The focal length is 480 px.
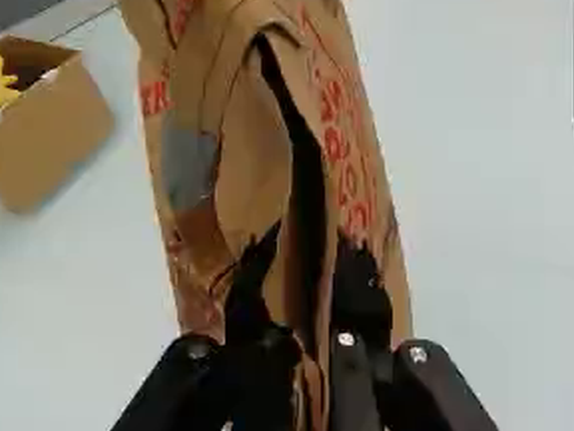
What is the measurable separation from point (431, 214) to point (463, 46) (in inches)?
40.72

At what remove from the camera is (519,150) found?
60.22 inches

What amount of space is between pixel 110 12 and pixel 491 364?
2108 millimetres

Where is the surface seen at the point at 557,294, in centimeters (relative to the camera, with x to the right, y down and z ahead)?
(66.6, 18.8, 118.4)

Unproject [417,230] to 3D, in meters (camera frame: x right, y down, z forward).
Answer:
(0.358, 0.033, 1.312)

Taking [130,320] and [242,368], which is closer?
[242,368]

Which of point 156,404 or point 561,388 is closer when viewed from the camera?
point 156,404

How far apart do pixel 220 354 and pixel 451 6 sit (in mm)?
2530

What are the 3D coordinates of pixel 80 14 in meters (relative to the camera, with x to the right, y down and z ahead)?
(-0.928, -0.906, 2.071)

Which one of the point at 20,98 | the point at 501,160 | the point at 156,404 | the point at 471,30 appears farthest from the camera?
the point at 471,30

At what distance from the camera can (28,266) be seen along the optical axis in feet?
4.051

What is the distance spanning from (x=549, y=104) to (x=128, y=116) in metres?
1.533

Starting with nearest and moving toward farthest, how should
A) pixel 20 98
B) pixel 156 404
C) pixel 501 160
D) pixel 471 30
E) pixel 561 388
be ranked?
pixel 156 404
pixel 561 388
pixel 20 98
pixel 501 160
pixel 471 30

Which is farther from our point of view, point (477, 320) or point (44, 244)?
point (44, 244)

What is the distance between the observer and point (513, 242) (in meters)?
1.288

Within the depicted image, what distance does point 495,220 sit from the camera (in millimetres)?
1337

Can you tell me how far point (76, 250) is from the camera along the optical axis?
126.6 centimetres

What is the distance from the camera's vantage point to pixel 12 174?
4.028 feet

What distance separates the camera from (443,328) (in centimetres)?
112.9

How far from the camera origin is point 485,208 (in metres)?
1.367

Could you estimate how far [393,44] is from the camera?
6.517 feet

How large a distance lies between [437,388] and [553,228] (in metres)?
1.394

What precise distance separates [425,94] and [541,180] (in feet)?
1.738
